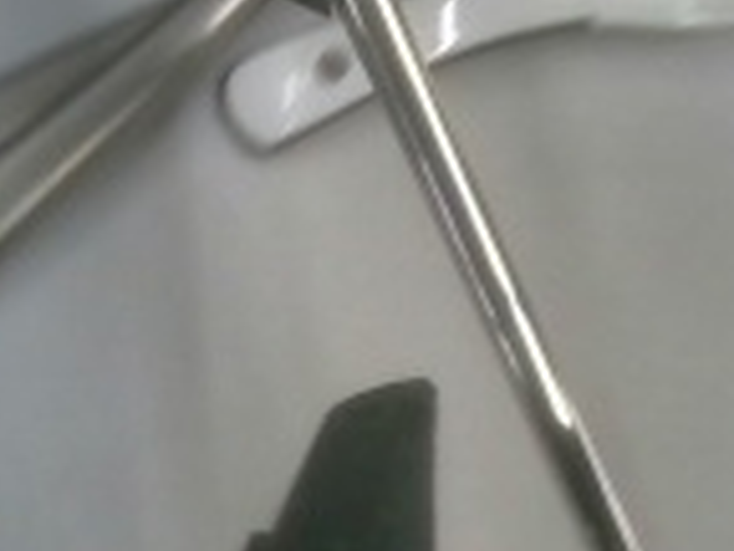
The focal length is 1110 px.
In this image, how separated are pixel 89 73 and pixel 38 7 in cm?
1.6

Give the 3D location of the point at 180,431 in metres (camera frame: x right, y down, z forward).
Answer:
(-0.031, 0.027, 0.191)

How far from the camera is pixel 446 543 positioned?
19.2 cm

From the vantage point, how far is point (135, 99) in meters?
0.205

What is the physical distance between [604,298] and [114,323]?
8.9 cm

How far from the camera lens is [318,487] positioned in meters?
0.084

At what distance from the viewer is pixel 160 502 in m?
0.187

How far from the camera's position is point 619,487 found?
20.0cm

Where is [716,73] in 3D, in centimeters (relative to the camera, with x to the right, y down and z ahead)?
(7.2, -4.1, 22.6)

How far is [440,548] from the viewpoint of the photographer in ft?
0.631

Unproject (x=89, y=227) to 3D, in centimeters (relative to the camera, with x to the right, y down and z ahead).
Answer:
(-4.7, -0.8, 19.8)

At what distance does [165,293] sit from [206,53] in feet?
0.147

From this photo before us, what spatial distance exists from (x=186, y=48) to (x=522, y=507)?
102 mm

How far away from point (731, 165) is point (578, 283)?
43 mm

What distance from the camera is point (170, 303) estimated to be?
19.7cm

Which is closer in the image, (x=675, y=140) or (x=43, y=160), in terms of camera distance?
(x=43, y=160)

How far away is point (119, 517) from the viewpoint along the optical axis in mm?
186

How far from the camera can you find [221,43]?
8.27 inches

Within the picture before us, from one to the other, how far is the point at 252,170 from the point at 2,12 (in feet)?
0.164
